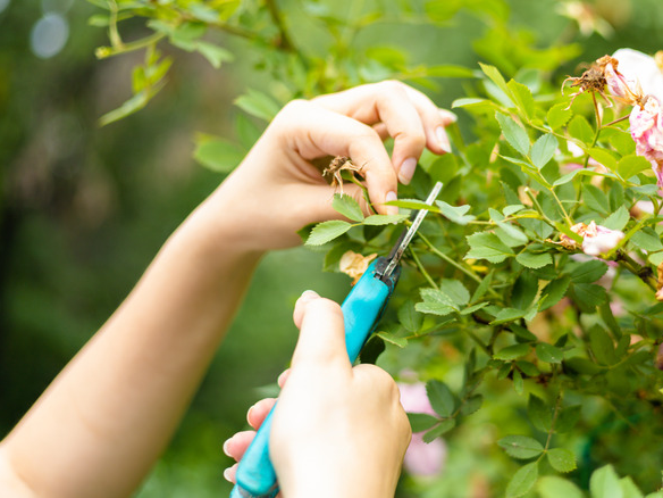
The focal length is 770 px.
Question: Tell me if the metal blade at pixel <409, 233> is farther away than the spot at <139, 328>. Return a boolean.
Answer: False

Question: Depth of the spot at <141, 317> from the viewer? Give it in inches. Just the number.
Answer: 23.2

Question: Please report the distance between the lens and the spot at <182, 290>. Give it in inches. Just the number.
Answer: 22.6

